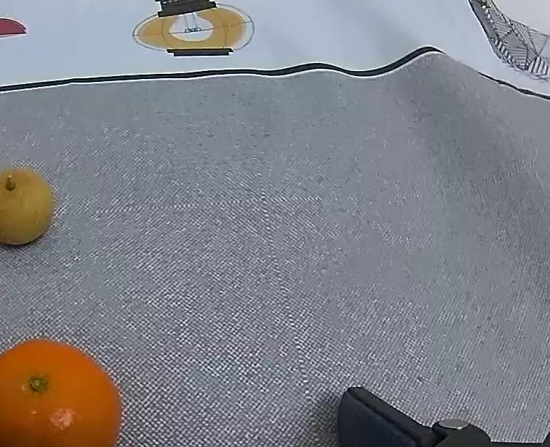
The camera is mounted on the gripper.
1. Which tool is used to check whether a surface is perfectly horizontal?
A spirit level
2. How far is the point at (x=216, y=341) from the green stem scar at (x=39, y=384)?
They're about 2 inches apart.
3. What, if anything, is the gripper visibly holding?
The gripper is not visibly holding anything.
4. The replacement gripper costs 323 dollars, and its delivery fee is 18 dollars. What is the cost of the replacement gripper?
The replacement gripper costs 323 dollars.
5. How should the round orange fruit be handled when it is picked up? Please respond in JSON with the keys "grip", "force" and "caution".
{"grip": "around opposite sides", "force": "gentle", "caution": "avoid squeezing or piercing the skin"}
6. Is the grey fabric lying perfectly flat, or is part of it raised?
Part of the grey fabric is raised in a soft fold towards the upper right.
